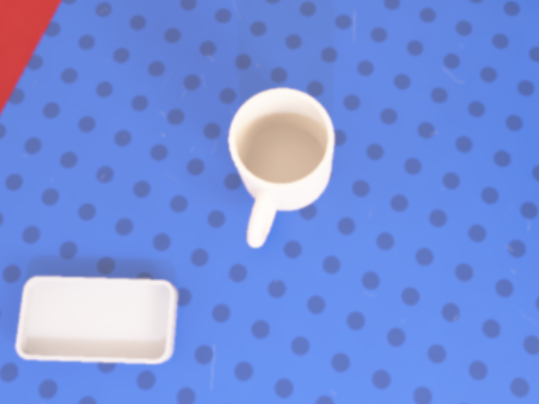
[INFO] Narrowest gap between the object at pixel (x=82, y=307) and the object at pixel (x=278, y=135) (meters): 0.07
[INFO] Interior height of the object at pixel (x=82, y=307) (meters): 0.01
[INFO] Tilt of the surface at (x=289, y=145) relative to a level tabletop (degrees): 0
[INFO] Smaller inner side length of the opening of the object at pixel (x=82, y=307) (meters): 0.05
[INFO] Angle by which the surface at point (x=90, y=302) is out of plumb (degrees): 90
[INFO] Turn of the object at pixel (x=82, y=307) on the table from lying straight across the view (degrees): 3
